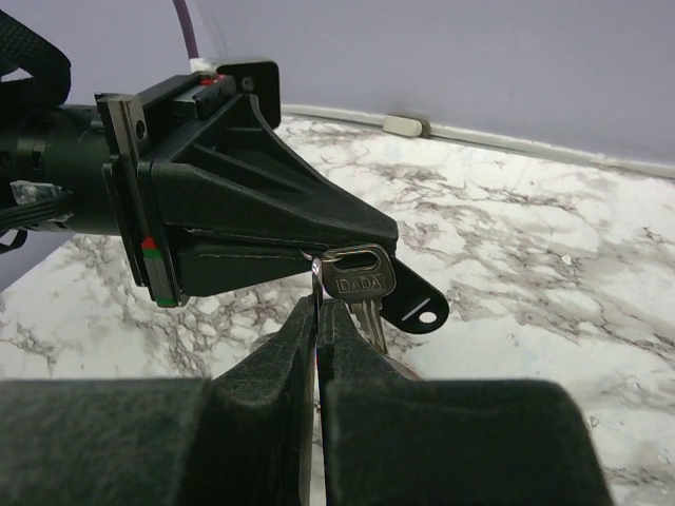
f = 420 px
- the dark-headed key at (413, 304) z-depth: 15 cm
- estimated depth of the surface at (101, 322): 46 cm
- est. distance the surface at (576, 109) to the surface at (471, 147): 12 cm
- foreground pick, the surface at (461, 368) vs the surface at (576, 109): The surface at (461, 368)
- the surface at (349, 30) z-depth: 56 cm
